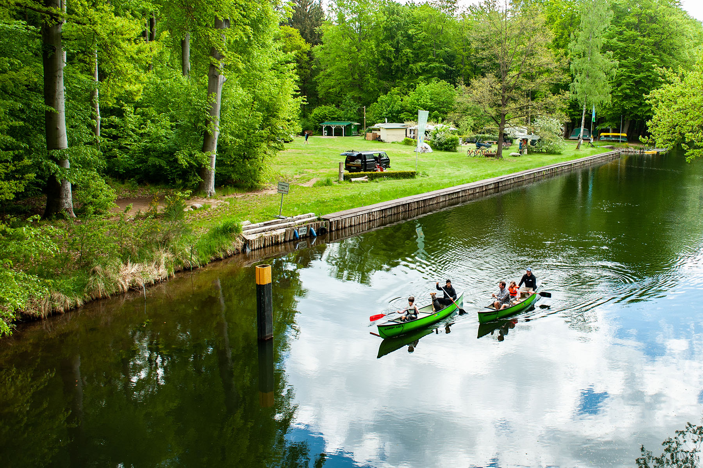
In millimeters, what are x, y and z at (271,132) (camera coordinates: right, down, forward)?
(-4801, -6086, 28781)

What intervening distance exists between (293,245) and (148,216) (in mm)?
6684

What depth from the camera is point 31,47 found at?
17984 mm

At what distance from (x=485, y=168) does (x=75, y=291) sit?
38.2 meters

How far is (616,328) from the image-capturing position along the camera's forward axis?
14.1 m

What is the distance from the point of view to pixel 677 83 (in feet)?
81.5

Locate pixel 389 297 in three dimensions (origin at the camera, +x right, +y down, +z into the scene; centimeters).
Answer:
(127, 212, 1620)

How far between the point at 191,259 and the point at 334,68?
67.0 metres

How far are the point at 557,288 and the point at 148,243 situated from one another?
14557mm

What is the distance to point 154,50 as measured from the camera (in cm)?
2439

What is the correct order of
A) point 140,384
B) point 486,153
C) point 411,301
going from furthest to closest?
point 486,153, point 411,301, point 140,384

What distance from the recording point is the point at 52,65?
55.5ft

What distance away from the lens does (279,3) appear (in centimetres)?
2802

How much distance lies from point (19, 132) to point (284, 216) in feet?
36.3

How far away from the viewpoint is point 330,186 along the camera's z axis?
104 ft

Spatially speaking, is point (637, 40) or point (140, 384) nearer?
point (140, 384)

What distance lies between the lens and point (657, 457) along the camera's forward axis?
907cm

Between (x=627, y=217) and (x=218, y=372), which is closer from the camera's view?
(x=218, y=372)

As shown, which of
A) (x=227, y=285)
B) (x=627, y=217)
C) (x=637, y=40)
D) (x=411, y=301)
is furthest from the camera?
(x=637, y=40)

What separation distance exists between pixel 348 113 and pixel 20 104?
59.3m

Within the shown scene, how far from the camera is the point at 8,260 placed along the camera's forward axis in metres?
10.6

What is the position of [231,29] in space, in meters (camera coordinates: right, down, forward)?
(-5.71, -9.76, 22.97)
